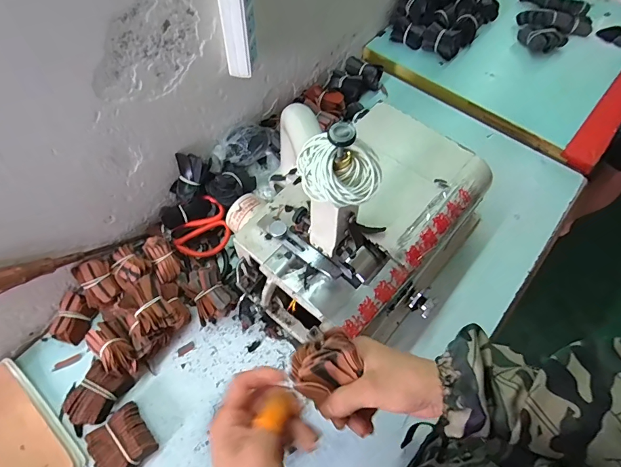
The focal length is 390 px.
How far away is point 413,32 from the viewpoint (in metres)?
0.855

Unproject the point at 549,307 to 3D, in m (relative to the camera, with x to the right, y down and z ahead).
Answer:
(0.979, 0.304, 1.588)

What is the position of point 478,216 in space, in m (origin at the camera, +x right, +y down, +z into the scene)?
(0.301, -0.030, 0.692)

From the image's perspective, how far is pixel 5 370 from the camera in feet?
1.849

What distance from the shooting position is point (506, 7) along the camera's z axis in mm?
926

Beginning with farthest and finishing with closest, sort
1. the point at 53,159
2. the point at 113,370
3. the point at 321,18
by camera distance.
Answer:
the point at 321,18 → the point at 113,370 → the point at 53,159

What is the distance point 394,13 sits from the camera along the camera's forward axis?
882mm

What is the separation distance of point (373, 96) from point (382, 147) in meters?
0.314

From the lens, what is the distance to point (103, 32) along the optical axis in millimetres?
424

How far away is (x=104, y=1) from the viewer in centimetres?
40.9

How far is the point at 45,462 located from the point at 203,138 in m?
0.511

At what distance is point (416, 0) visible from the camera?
2.706 ft

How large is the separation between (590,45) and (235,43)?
0.842 m

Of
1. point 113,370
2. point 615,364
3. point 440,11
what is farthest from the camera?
point 440,11

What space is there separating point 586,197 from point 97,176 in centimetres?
148.3

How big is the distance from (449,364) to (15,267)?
0.522m

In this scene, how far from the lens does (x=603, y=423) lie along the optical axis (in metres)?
0.288

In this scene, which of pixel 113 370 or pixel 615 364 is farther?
pixel 113 370

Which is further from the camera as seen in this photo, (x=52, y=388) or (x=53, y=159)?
(x=52, y=388)

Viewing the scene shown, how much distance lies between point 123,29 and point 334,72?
47.1 cm

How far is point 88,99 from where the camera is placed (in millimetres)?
454

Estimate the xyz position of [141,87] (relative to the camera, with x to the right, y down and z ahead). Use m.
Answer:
(-0.217, -0.187, 0.498)

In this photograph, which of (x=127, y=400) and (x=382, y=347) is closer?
(x=382, y=347)
